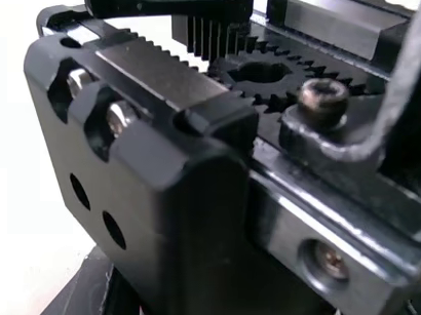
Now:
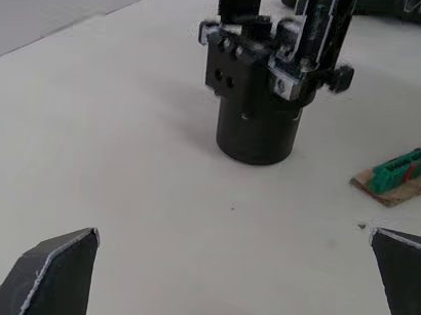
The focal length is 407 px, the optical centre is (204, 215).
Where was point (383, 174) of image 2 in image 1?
out of view
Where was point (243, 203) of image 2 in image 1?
out of view
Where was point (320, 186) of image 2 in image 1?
out of view
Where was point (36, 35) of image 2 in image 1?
out of view
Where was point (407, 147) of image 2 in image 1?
out of view
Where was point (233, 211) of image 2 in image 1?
out of view
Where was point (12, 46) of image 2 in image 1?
out of view
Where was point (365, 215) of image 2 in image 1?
out of view
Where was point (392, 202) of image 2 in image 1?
out of view
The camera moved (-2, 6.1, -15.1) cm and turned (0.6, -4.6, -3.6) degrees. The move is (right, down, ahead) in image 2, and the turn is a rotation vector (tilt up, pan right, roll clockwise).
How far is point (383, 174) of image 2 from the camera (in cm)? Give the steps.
In image 1: out of view, so can't triangulate
Estimated depth ≈ 22.0 cm
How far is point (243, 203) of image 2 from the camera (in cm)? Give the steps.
In image 1: out of view, so can't triangulate
Estimated depth ≈ 22.0 cm
